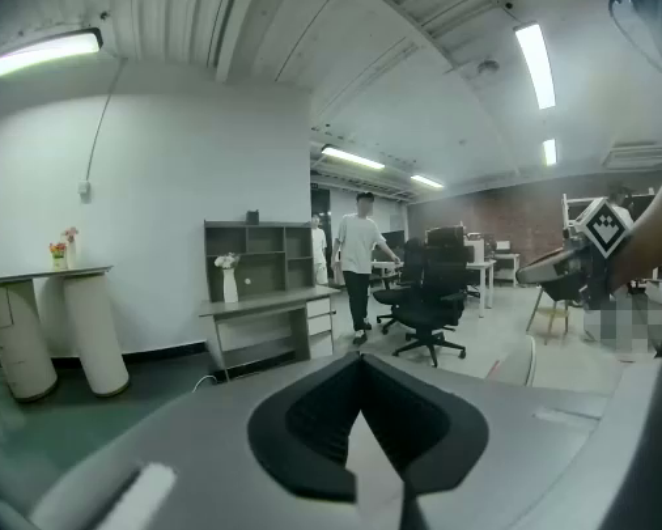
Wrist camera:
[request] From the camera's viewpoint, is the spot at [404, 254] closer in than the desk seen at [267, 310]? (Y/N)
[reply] N
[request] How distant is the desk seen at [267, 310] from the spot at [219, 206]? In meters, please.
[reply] The distance is about 0.952 m.
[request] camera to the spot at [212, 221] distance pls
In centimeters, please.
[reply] 142.7 cm from the camera.
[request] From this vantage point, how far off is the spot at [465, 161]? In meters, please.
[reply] Looks like 3.372 m.
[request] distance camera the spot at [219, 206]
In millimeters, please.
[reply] Roughly 1513 mm from the viewpoint.
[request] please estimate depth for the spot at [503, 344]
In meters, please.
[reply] It's 1.475 m away.
